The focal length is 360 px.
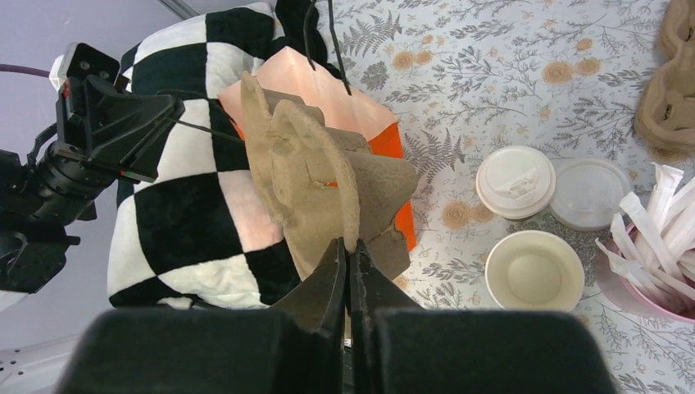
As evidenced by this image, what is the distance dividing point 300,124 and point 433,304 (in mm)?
453

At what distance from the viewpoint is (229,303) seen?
2.164ft

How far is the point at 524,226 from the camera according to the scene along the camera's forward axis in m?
0.508

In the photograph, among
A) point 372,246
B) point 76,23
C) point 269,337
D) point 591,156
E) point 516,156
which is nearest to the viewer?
point 269,337

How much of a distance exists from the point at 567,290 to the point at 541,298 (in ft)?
0.081

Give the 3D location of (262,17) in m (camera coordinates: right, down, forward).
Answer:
(-0.206, -0.428, 0.823)

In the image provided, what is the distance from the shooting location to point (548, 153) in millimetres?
516

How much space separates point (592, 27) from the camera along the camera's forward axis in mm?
531

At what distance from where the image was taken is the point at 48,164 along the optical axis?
31.0 centimetres

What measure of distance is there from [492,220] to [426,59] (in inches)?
12.52

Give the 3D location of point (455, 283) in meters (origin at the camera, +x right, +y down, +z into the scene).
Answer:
(0.157, 0.124, 0.532)

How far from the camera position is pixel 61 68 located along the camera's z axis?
343 mm

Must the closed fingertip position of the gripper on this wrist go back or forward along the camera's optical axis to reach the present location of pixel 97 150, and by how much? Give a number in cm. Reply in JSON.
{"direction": "forward", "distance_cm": 13.8}

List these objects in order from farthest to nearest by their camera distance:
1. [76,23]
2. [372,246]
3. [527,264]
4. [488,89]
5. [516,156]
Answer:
1. [76,23]
2. [488,89]
3. [516,156]
4. [527,264]
5. [372,246]

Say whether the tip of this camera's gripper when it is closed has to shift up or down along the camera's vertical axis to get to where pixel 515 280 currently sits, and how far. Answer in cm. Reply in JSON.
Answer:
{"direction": "down", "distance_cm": 6.2}

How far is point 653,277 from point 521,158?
0.572 feet

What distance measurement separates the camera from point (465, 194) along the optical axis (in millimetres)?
557

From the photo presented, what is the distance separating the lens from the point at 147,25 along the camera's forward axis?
2.904 ft

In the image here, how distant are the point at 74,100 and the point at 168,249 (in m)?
0.327

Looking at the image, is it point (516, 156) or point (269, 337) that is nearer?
point (269, 337)

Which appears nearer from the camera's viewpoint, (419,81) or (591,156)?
(591,156)

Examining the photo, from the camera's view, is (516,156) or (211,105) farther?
(211,105)

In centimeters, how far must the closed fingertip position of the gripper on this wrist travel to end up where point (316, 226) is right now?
5.4

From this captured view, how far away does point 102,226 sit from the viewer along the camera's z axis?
82.1cm

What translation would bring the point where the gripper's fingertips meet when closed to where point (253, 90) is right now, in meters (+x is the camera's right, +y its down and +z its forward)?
(-0.061, -0.088, 0.075)

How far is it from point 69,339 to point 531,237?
65.7cm

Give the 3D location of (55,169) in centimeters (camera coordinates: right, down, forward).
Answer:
(-26.1, -2.8, 31.0)
